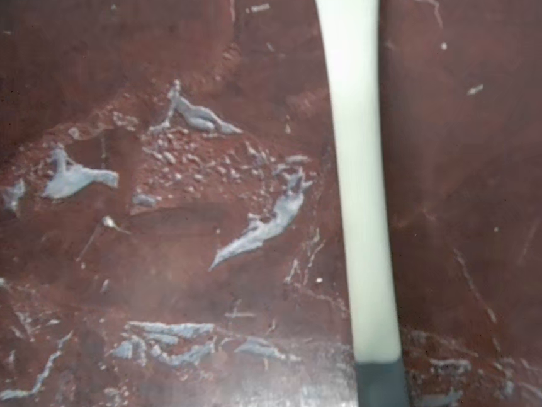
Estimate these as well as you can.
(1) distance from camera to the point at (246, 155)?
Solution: Roughly 12.4 cm.
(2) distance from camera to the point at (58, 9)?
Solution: Roughly 14.5 cm.
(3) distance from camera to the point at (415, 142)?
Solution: Roughly 10.5 cm.
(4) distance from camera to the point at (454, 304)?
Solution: Roughly 10.3 cm.
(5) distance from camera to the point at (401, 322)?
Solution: Roughly 10.9 cm.
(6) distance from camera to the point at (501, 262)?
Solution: Roughly 9.8 cm.
